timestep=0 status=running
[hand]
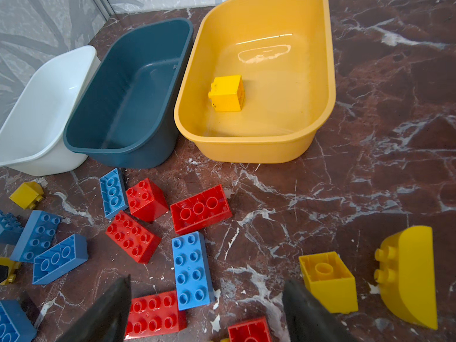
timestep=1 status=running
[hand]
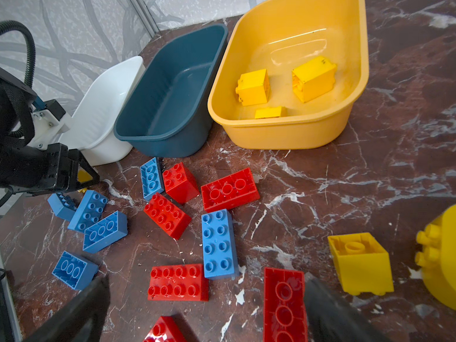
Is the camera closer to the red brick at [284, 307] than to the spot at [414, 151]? yes
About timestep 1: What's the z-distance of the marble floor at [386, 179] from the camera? around 21.0 cm
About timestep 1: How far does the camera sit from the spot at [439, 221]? around 16.3 cm
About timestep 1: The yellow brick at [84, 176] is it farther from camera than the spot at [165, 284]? yes
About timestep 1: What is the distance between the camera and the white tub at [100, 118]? around 45.7 cm
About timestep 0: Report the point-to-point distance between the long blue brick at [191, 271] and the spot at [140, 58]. around 37.5 cm
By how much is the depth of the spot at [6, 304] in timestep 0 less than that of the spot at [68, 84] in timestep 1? 32.7 cm
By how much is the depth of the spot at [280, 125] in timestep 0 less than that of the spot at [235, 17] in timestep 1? 22.6 cm
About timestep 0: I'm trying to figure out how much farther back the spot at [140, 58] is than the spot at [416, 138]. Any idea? around 14.3 cm
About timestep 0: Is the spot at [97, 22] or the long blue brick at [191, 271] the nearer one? the long blue brick at [191, 271]
